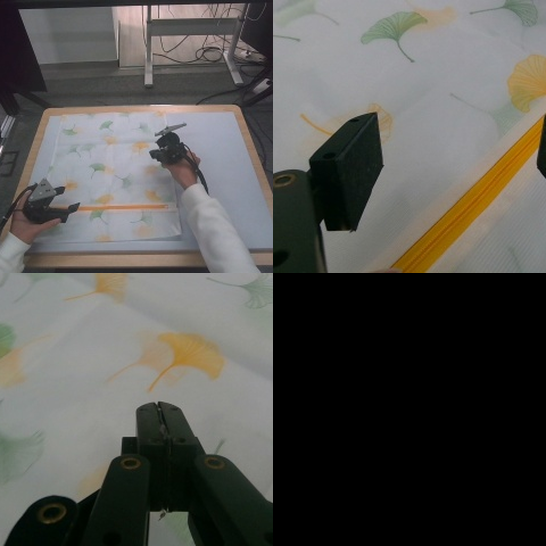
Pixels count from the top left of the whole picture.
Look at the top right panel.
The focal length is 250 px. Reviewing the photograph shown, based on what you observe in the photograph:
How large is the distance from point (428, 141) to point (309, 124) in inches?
3.06

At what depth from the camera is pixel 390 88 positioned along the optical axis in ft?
0.577

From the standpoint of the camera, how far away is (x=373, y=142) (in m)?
0.098

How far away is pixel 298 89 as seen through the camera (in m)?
0.185

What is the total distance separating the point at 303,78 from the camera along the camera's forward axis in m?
0.190

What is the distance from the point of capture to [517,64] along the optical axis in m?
0.174

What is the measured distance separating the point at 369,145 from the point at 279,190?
0.032 meters

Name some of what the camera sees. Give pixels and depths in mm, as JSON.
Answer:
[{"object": "ribbed orange zipper", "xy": [521, 153], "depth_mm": 138}]

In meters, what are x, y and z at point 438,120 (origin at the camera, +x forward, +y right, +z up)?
(0.157, 0.019, 0.011)

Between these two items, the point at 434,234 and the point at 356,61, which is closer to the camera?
the point at 434,234

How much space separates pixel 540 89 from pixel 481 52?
53mm

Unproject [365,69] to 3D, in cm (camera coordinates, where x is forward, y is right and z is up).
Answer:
(18.8, -3.2, 4.9)

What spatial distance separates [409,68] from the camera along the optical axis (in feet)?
0.602

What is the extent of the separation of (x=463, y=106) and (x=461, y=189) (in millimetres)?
57

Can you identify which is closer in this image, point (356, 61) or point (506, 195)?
point (506, 195)

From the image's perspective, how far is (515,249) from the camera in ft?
0.369

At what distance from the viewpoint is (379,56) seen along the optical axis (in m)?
0.194
